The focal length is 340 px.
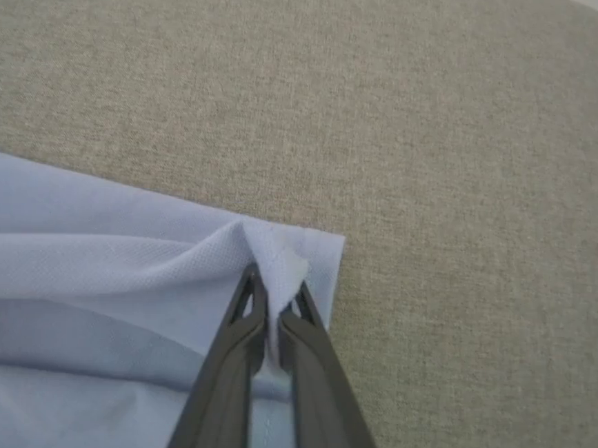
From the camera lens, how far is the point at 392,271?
0.519ft

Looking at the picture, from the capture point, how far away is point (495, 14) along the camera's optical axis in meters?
0.258

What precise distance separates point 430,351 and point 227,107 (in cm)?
15.2

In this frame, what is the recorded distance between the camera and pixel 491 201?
183mm

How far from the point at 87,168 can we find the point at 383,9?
0.214 meters

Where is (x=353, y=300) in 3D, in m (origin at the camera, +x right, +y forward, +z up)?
(0.023, 0.150, -0.033)

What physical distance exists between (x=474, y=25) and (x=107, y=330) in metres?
0.293

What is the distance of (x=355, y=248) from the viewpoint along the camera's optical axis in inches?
6.25

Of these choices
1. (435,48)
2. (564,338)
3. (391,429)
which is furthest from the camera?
(435,48)

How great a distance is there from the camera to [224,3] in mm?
211

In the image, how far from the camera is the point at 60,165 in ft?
0.496

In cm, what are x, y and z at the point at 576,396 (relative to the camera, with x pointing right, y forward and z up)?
(12.5, 15.6, -7.8)

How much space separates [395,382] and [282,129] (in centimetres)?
13.0

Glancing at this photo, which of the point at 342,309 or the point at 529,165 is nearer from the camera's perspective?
the point at 342,309

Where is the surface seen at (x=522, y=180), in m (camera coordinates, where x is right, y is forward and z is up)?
(0.121, 0.193, 0.023)

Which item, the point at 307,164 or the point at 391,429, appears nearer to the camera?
the point at 391,429

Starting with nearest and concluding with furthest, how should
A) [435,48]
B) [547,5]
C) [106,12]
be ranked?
1. [106,12]
2. [435,48]
3. [547,5]

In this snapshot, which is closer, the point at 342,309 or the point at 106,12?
the point at 342,309

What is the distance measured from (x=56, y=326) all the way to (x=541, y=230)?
0.751 ft

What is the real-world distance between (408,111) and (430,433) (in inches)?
6.30

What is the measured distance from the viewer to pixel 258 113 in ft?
0.589

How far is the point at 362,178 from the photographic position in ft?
0.571

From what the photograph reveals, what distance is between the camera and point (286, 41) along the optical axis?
8.06 inches
